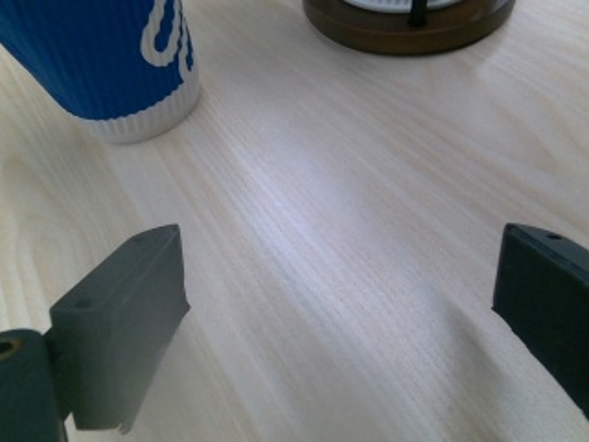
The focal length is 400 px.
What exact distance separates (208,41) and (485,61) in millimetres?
134

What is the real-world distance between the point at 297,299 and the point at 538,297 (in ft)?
0.226

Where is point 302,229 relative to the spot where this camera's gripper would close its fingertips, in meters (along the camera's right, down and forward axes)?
(-0.008, -0.003, 0.028)

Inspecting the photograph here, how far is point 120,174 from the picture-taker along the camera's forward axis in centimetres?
16.4

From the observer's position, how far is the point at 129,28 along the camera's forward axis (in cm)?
13.3

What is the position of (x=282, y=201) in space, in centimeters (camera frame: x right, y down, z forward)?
(-0.4, -0.7, 14.7)

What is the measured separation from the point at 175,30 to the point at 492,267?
0.456 feet

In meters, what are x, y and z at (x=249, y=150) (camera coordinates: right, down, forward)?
(-0.018, -0.029, 0.163)

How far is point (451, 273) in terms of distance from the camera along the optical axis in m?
0.125

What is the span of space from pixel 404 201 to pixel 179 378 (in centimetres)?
9.3

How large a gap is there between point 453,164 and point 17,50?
154 mm

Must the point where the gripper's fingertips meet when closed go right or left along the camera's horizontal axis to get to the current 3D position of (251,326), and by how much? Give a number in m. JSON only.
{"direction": "left", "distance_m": 0.024}

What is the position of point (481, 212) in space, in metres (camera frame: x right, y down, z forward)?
(0.064, -0.003, 0.134)

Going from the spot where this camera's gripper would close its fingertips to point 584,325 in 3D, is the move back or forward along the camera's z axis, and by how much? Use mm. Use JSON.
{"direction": "back", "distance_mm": 45}

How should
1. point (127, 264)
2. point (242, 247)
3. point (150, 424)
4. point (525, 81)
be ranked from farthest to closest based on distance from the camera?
point (525, 81)
point (242, 247)
point (150, 424)
point (127, 264)

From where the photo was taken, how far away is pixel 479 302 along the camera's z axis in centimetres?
11.8

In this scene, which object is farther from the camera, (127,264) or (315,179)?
(315,179)

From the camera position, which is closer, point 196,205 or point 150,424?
point 150,424

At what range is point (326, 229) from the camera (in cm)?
13.9

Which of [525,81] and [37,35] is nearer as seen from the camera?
[37,35]

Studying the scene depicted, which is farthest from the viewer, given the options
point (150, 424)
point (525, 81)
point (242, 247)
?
point (525, 81)

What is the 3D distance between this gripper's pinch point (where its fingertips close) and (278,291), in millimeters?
28

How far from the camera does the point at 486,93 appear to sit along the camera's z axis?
0.164 m

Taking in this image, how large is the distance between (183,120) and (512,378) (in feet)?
0.509

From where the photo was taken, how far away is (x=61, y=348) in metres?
0.065

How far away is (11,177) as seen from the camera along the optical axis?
17.1 cm

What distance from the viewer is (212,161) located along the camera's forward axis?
0.531ft
